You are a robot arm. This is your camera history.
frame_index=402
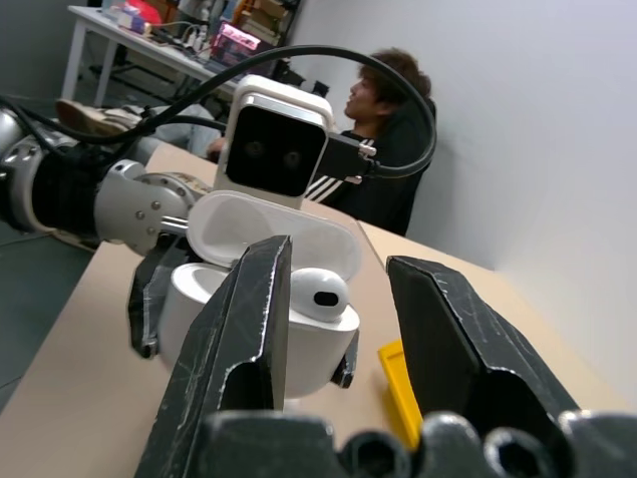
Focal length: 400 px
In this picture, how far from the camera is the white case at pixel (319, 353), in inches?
about 4.7 inches
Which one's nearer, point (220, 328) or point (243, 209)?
point (220, 328)
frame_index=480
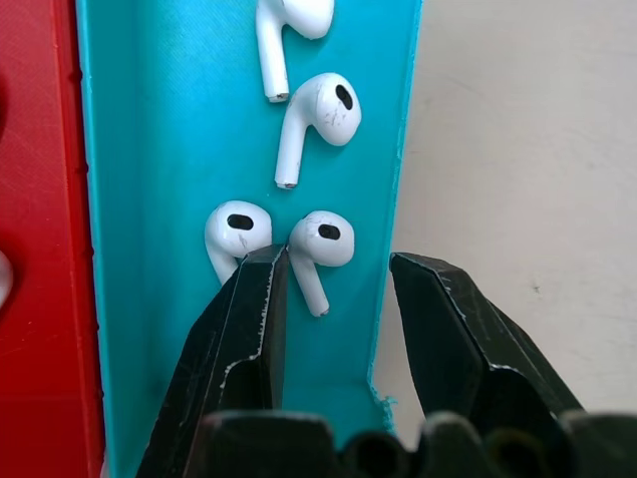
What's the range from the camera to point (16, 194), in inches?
about 3.4 inches
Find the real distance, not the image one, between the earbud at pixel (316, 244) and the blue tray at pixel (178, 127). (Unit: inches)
about 1.7 inches
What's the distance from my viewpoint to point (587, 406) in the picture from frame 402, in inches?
about 20.8 inches
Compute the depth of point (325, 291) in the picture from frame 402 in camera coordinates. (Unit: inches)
about 4.6 inches
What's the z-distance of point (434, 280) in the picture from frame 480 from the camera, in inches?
about 3.1 inches
